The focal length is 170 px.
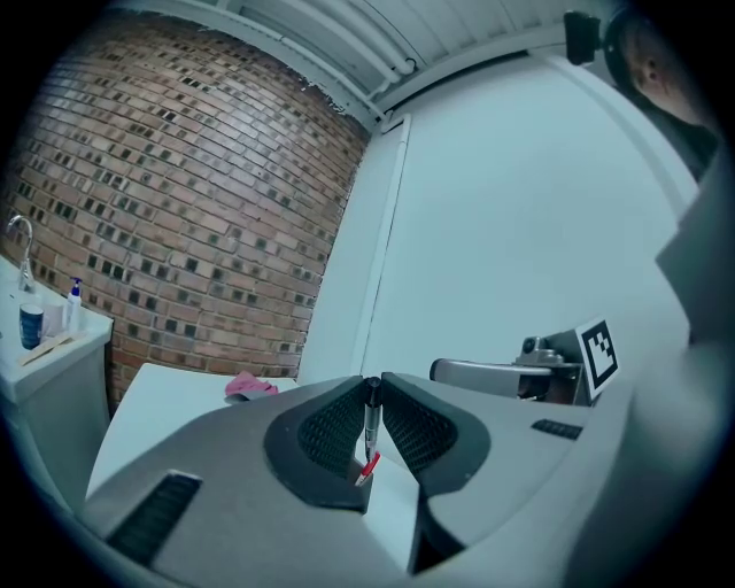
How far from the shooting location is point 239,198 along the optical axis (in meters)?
0.58

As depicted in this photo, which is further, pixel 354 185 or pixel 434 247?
pixel 354 185

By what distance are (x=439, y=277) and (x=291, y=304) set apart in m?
0.66

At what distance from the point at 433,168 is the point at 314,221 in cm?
61.6

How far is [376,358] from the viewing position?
1.702 feet

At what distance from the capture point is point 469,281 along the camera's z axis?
0.40 metres

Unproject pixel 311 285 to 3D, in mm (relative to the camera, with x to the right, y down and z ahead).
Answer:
(-293, -42, 856)

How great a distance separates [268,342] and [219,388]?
0.977ft

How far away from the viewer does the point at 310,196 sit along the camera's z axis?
0.81 m

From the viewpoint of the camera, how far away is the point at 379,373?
0.49 m

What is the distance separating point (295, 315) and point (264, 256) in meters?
0.31

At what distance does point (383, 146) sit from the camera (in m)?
0.92

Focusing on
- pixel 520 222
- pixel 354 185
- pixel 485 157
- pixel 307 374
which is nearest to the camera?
pixel 520 222

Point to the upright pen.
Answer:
(371,419)

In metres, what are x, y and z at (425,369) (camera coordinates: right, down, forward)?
(0.143, 0.193, 0.410)

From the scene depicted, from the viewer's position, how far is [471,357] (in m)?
0.35

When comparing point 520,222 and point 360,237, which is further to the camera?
point 360,237

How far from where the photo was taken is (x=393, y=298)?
546mm
